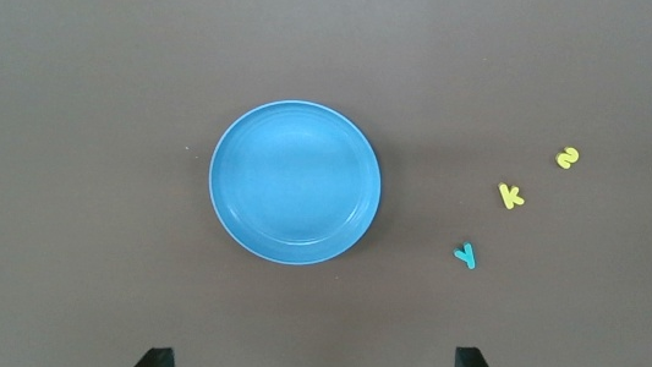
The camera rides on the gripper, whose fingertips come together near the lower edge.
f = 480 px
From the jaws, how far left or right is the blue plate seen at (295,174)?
5.1 cm left

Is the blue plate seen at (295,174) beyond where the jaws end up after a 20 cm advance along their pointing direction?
yep

